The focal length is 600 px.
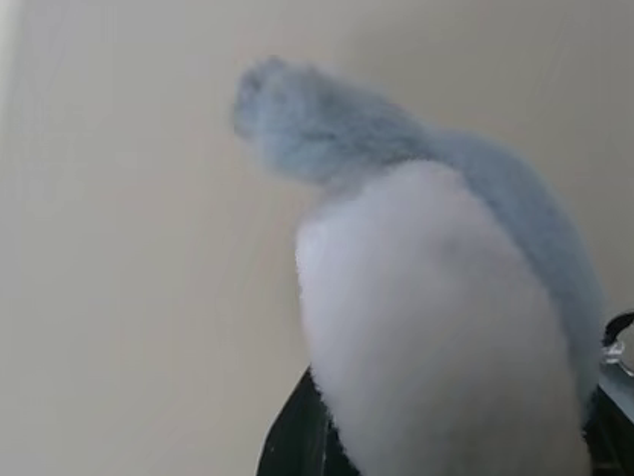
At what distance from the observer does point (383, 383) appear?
6.3 centimetres

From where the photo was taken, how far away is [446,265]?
6.4 centimetres

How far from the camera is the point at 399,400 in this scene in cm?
6.2

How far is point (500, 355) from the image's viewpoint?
6.2 cm

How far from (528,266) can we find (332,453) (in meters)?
0.030

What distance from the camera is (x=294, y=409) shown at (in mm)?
72

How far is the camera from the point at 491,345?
0.202 ft

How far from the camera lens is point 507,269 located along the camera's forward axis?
64 millimetres

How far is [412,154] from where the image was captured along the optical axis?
0.075 meters

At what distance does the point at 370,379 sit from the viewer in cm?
6.4

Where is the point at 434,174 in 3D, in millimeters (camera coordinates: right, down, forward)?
(14, -8, 71)

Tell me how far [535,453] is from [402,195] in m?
0.032

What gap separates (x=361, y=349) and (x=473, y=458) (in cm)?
1.6

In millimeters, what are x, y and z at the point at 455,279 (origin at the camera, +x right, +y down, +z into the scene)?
(15, 4, 63)

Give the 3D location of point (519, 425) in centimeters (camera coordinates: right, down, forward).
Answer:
(2.1, 2.0, 6.0)

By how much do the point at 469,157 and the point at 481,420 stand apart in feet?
0.110
